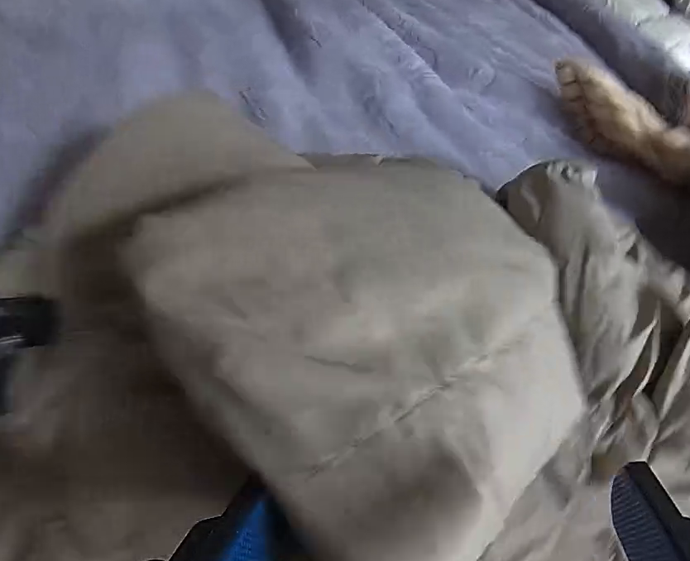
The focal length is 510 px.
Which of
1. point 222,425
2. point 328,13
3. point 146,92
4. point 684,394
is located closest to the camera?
point 222,425

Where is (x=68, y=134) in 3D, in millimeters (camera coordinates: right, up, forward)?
(-177, 93, 278)

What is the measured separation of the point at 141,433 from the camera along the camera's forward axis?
17.1cm

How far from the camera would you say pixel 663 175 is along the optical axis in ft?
1.303

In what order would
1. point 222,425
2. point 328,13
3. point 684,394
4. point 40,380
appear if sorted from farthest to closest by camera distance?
point 328,13, point 684,394, point 40,380, point 222,425

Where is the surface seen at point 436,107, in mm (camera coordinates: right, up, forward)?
(65, 135, 375)

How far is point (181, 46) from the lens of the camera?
1.144 ft

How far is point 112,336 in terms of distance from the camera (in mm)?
189

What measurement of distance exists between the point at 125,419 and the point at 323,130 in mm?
225

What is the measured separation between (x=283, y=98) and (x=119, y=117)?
4.43 inches

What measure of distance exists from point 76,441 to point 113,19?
34.3 centimetres

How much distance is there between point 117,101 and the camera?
0.302 meters

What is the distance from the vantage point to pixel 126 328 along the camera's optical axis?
0.191 m

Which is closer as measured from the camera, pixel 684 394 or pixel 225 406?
pixel 225 406

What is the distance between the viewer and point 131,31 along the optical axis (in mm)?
347

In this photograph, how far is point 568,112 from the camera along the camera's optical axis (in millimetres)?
439

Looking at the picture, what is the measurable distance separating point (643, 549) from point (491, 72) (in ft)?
1.463

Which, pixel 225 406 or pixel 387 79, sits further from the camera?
pixel 387 79

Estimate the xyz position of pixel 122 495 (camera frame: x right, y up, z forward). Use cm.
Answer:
(-8.1, -7.1, 15.6)

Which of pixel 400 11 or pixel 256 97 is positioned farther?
pixel 400 11

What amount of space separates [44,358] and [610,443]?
0.824ft

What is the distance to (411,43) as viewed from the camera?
0.429 metres

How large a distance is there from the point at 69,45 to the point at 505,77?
15.04 inches
